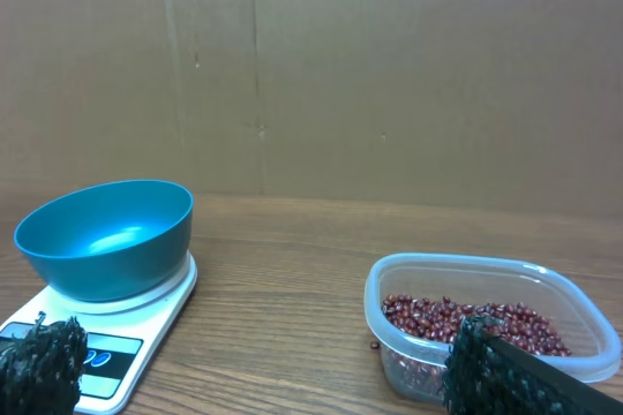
- Suppose you drive the end effector forward by 0.1 m. Would you still come up short of the white scale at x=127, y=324? (Y/N)
- Y.
- How much space is there between your fingertips and the blue bowl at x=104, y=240 in meters?
- 0.395 m.
- Does the white scale lie left or right of the jaws?
- Left.
